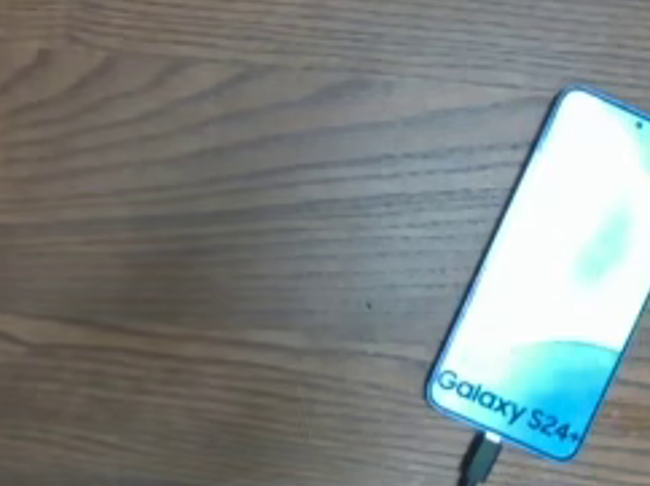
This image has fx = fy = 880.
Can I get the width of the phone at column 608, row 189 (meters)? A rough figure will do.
0.08 m
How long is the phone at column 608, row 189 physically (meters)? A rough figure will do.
0.16 m
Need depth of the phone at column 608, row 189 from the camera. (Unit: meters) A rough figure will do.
0.39 m
